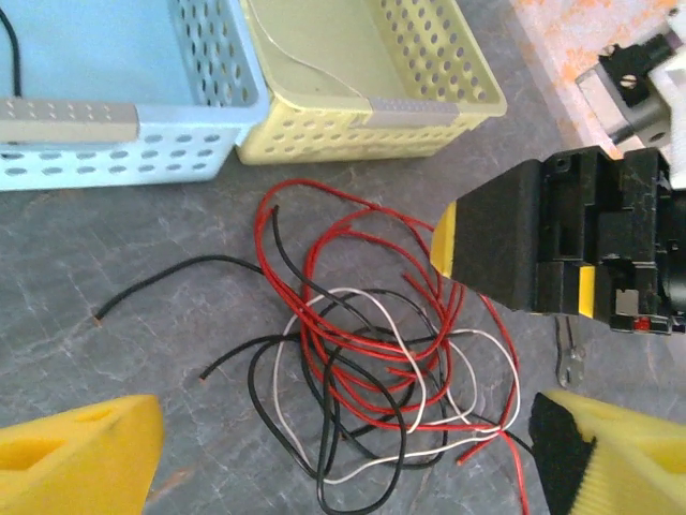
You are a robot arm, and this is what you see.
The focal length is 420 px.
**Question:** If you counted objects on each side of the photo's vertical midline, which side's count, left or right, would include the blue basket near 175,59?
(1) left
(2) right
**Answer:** 1

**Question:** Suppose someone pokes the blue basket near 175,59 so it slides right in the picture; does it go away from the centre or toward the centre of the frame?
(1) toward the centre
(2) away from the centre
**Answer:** 1

